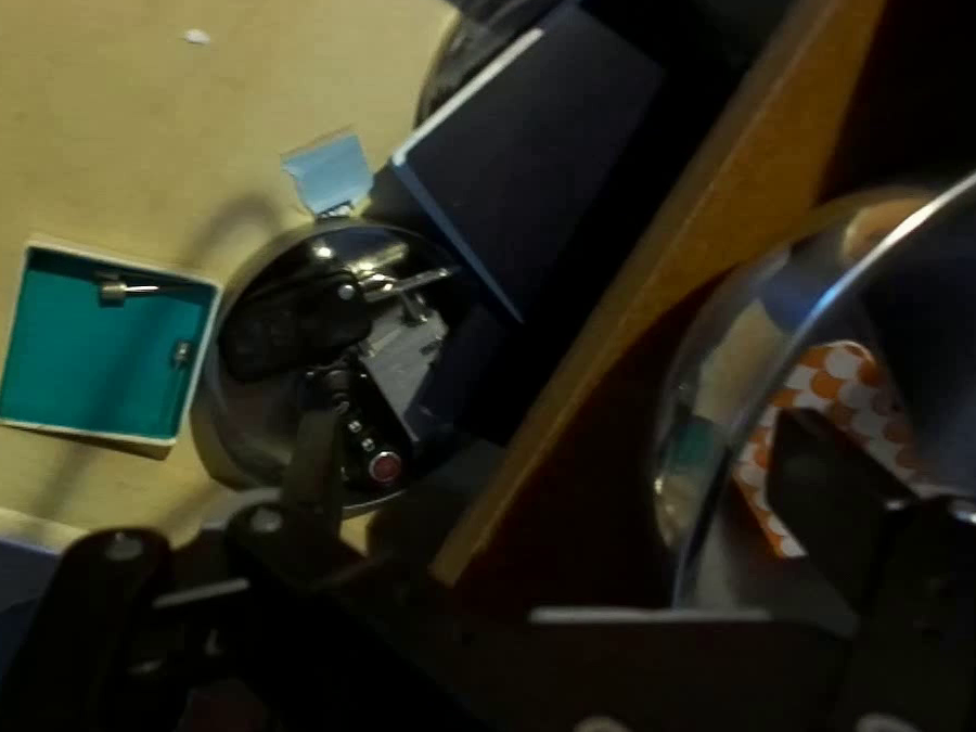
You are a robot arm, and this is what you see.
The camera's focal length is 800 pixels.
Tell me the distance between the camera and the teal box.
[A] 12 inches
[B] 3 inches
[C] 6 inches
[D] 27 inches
A
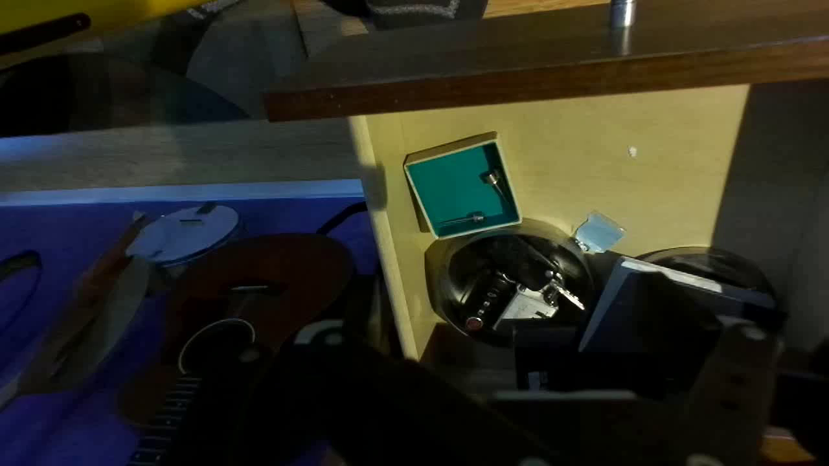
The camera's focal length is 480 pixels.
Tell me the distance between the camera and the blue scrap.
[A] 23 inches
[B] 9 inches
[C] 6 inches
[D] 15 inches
D
